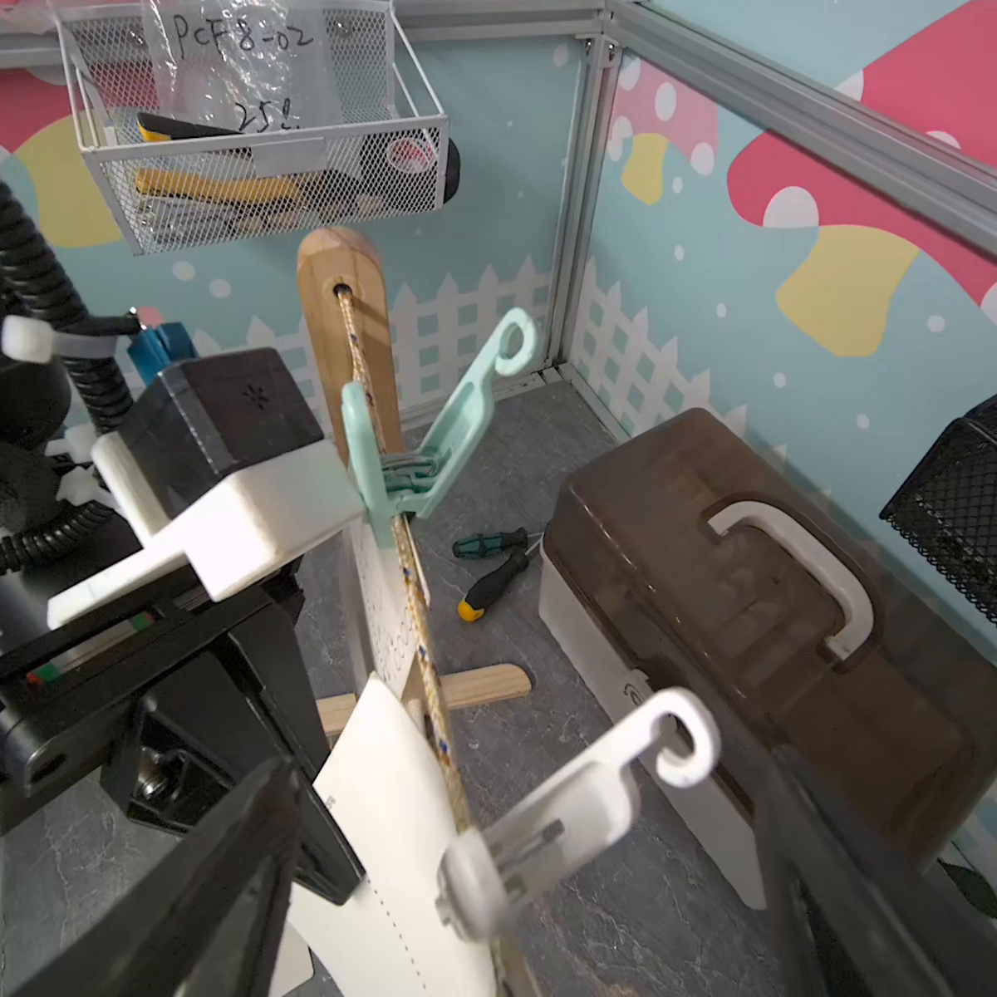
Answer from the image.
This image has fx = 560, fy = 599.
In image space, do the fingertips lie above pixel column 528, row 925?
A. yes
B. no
A.
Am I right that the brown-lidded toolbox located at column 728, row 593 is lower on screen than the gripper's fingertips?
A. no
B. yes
A.
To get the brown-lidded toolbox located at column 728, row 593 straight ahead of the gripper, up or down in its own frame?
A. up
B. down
B.
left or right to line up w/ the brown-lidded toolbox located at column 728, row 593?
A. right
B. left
A.
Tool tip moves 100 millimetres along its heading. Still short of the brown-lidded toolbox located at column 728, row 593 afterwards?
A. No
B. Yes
B.
